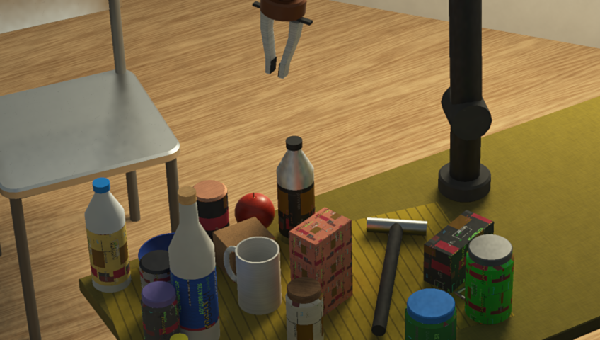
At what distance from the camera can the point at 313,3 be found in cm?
579.3

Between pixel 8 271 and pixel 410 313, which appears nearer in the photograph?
pixel 410 313

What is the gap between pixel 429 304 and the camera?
299.6cm

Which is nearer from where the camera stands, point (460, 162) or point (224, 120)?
point (460, 162)

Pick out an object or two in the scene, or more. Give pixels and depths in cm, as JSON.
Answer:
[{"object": "jar", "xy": [160, 311], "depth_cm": 300.6}, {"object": "bottle", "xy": [194, 272], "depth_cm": 300.1}]

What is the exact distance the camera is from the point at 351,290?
319.2 centimetres

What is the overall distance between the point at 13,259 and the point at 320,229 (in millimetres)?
1821

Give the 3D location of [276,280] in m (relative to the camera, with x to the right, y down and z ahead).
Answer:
(-0.041, 0.190, 3.142)

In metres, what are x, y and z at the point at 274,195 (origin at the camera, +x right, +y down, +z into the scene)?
(-0.070, 0.068, 4.935)

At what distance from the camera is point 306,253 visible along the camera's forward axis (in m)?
3.08

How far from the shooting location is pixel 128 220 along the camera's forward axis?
485.7cm

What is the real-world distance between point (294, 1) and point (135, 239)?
1.77 metres

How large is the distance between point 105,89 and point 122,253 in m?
1.39

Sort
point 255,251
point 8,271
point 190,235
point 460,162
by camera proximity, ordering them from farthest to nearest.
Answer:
point 8,271
point 460,162
point 255,251
point 190,235

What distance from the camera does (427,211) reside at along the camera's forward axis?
3.40 metres

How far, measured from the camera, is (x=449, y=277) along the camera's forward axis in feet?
10.44

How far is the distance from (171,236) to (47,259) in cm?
147.9

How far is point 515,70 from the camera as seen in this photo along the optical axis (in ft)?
17.80
